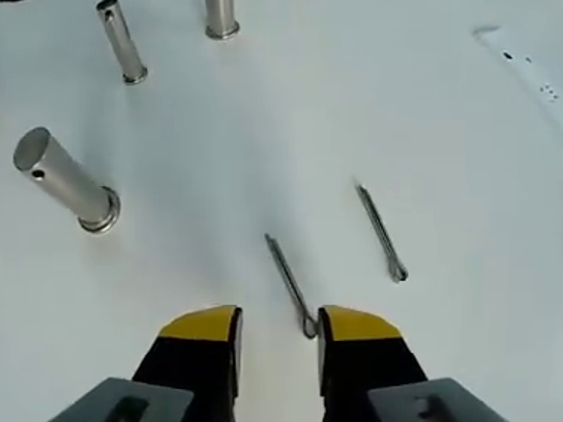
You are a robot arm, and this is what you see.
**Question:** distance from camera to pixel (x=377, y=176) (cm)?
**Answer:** Approximately 16.7 cm.

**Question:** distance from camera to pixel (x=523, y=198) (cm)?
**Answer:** Approximately 16.5 cm.

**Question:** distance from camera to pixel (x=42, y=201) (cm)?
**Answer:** Approximately 15.1 cm.

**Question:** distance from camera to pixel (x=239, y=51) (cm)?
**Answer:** Approximately 19.9 cm.

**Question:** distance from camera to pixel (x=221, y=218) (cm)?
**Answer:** Approximately 15.5 cm.

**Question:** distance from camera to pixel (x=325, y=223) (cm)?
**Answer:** Approximately 15.6 cm.

